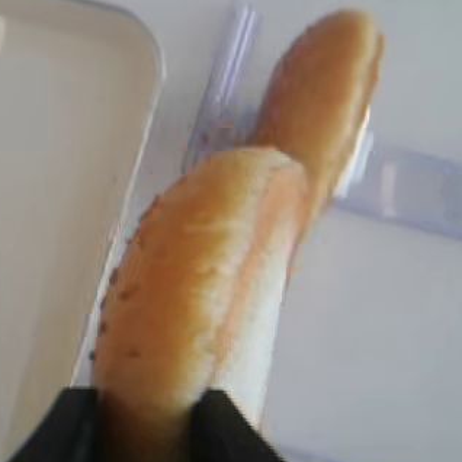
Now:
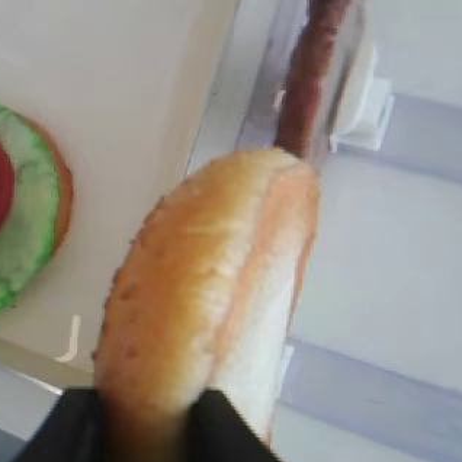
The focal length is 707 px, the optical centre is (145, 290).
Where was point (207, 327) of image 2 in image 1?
moved
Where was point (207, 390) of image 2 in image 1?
moved
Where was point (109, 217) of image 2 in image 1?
out of view
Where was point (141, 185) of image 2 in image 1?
out of view
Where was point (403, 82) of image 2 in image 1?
hidden
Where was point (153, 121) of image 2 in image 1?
out of view
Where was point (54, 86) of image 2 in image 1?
out of view
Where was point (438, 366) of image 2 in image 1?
out of view
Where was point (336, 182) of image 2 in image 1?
out of view
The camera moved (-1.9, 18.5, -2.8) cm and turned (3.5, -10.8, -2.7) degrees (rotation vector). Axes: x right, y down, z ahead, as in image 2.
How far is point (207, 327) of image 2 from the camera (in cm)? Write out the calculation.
Match in image 1: it moved, so can't triangulate
Depth ~ 11.6 cm
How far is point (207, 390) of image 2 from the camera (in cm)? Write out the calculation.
Match in image 1: it moved, so can't triangulate
Depth ~ 11.7 cm
